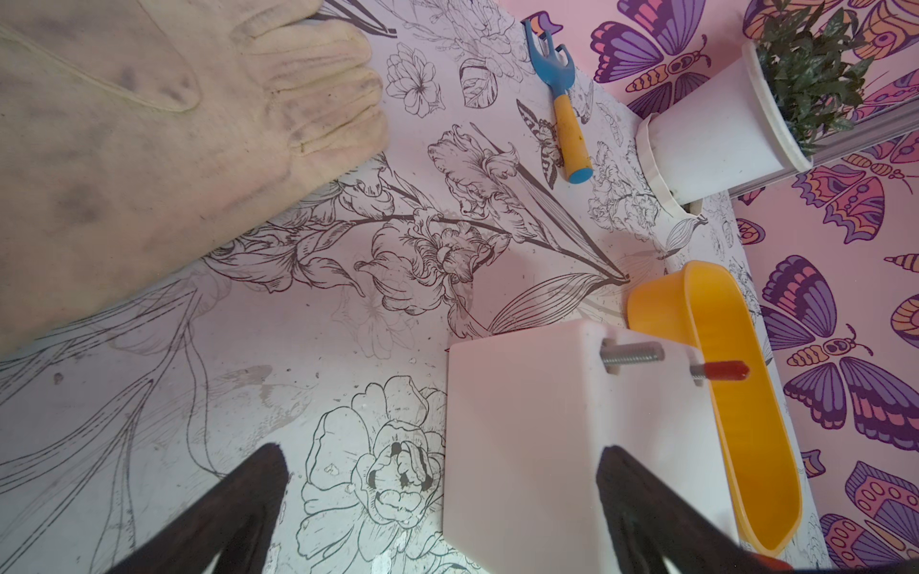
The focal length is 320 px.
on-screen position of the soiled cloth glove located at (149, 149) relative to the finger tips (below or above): Above.
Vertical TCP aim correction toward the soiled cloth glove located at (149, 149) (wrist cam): Up.
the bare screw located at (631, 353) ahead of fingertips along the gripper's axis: 4 centimeters.
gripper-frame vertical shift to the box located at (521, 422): Down: 4 centimeters.
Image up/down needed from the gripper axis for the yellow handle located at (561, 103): Up.
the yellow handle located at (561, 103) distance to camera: 37 centimeters.
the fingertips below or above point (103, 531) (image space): Above.
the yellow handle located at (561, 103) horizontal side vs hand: Right.
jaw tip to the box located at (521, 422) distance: 7 centimeters.
